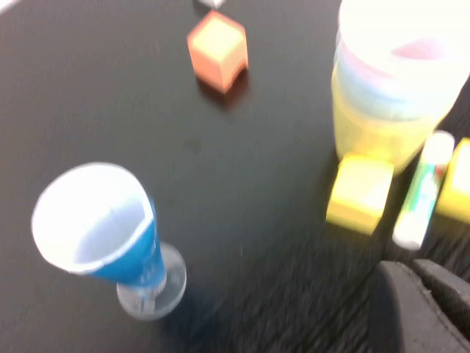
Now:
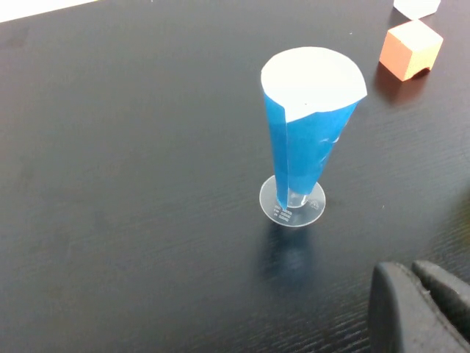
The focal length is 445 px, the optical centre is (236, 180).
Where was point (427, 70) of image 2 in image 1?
[244, 66]
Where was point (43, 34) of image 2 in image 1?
out of view
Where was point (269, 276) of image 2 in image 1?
out of view
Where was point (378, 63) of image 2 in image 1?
[196, 78]
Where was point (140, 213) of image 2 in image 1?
out of view
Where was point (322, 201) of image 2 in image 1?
[180, 267]
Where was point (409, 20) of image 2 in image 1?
[208, 9]
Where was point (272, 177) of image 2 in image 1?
hidden
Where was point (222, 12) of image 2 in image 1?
[10, 68]
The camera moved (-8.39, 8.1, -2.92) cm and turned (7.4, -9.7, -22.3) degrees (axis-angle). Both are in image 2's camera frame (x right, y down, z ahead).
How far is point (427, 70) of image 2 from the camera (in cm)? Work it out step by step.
In image 1: (244, 66)
Lens distortion: small
Without the rotation = (244, 66) rotated by (-7.4, 9.7, 22.3) degrees = (350, 148)
Parallax in y = 148 - 70 = 78 px
Pixels from centre = 148 - 180 = -32 px
Depth = (focal length * move down - pixels from centre * move ahead) / parallax = (445 * 8.1 - (-32) * (-2.92)) / 78 = (3604.5 - 93.44) / 78 = 3511.06 / 78 = 45.0 cm
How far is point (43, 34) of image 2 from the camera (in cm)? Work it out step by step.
In image 1: out of view, so can't triangulate
Estimated depth ~ 50.3 cm
